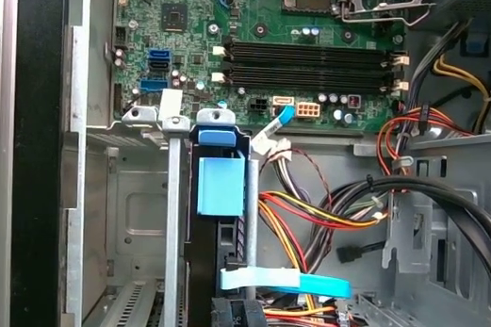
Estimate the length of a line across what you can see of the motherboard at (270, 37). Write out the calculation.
Physical size ≈ 24.5 cm
Edges: (113, 37), (403, 37)
Size in the image = 403 − 113 = 290 px
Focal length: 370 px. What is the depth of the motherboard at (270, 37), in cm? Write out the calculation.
Distance = focal length × physical size / size in the image = 370 × 24.5 / 290 = 31.3 cm
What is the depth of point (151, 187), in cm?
32.3
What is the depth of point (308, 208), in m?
0.272
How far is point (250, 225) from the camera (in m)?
0.179
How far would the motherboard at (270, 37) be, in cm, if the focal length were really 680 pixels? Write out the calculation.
Distance = focal length × physical size / size in the image = 680 × 24.5 / 290 = 57.4 cm
